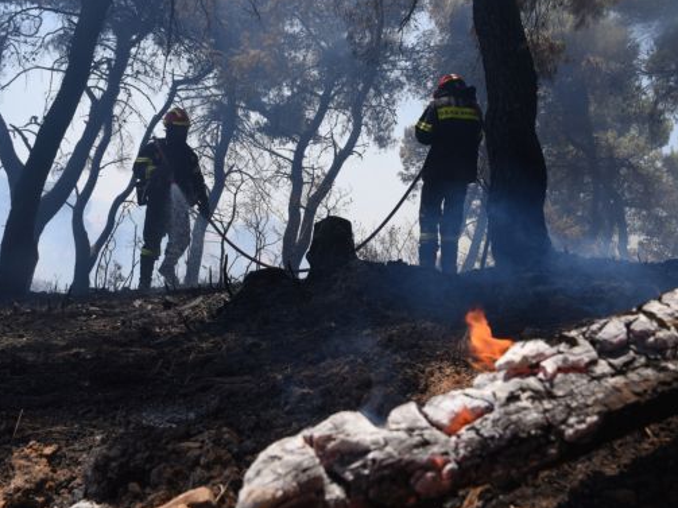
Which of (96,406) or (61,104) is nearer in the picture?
(96,406)

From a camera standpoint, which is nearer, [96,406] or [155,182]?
[96,406]

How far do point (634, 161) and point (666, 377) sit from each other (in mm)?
22168

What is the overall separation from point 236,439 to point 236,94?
13.6 m

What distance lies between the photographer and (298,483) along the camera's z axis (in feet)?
4.41

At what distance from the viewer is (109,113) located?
12.3 metres

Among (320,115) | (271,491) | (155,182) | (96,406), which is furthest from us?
(320,115)

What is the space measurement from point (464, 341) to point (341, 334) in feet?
2.54

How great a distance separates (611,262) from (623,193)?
57.3 ft

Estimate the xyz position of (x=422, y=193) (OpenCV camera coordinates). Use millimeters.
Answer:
(871, -631, 5512)

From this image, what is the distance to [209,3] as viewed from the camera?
546 inches

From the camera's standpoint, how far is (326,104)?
1455 centimetres

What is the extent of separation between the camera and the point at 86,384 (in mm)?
2908

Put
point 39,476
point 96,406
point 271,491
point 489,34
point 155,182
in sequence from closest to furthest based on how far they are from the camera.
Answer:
point 271,491 → point 39,476 → point 96,406 → point 489,34 → point 155,182

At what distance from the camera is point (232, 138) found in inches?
641

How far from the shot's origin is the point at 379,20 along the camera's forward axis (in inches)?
284

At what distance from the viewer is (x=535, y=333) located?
281cm

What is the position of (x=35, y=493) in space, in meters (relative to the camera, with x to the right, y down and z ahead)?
(-1.12, 0.88, 2.04)

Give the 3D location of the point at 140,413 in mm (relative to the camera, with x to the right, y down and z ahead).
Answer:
(-926, 744, 2562)

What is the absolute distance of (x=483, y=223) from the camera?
19.4m

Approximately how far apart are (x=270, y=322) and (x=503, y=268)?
2.00 m

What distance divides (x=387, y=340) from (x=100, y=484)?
1547mm

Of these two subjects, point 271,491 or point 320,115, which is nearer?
point 271,491
